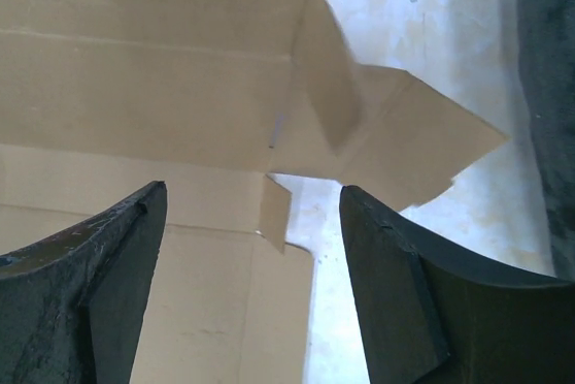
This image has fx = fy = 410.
Forward distance along the tool axis, fingertips to the cardboard at pixel x=108, y=76?

I'd say 10.9 cm.

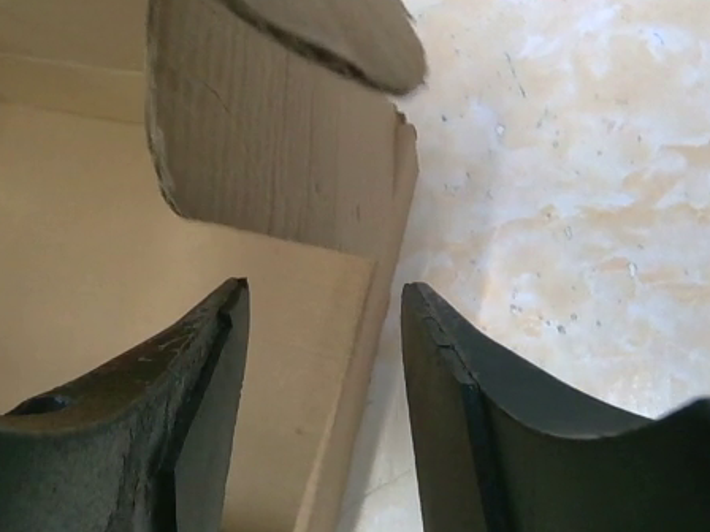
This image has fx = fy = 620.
Forward distance along the tool axis, fingertips to the cardboard at pixel x=8, y=247?

I'd say 12.0 cm.

